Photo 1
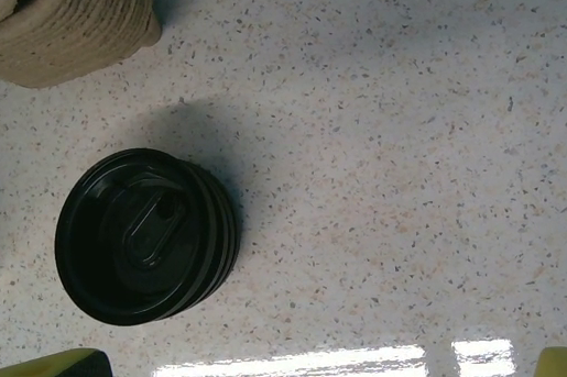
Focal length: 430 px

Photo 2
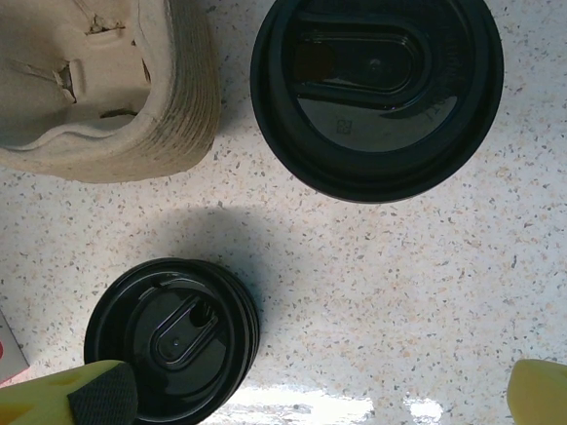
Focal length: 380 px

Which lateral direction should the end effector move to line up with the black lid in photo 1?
left
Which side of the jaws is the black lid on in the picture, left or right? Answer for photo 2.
right
